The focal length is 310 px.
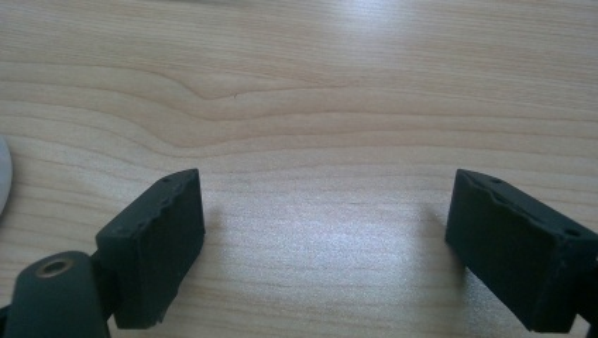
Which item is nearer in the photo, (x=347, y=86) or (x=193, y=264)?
(x=193, y=264)

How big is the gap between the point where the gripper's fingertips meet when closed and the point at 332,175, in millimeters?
6

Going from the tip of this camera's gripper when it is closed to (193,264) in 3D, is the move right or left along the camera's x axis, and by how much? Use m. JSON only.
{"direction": "left", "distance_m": 0.043}

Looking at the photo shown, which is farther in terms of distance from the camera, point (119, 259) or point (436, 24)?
point (436, 24)

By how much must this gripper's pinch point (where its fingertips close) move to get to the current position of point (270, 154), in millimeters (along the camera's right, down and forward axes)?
(-20, -12, 5)

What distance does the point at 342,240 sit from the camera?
0.337 feet

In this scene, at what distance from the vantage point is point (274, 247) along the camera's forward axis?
10.1 centimetres

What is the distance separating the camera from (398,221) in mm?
106

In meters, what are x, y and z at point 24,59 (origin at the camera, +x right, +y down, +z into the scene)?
(-0.127, -0.051, 0.142)

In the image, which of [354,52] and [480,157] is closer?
[480,157]

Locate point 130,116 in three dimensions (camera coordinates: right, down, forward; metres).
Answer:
(-0.070, -0.022, 0.126)

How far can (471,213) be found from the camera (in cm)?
8.0

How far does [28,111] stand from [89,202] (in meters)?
0.06

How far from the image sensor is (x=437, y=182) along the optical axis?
113 mm

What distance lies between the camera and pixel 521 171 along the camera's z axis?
115 mm

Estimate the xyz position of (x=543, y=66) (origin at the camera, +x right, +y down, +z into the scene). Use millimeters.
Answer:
(112, -47, 139)

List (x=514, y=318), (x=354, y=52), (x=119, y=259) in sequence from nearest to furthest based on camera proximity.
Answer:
1. (x=119, y=259)
2. (x=514, y=318)
3. (x=354, y=52)

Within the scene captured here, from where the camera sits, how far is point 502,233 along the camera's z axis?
71 mm

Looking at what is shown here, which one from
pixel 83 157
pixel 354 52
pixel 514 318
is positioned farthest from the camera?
pixel 354 52

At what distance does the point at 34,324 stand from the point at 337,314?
7.2 centimetres

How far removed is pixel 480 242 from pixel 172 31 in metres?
0.16

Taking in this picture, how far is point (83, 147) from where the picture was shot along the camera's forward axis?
11.9cm

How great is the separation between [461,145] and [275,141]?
0.240 ft

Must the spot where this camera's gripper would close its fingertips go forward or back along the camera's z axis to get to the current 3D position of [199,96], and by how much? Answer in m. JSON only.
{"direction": "forward", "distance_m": 0.019}

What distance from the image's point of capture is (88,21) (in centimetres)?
15.5

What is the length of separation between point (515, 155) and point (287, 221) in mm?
92

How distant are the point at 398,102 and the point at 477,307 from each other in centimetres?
8.1
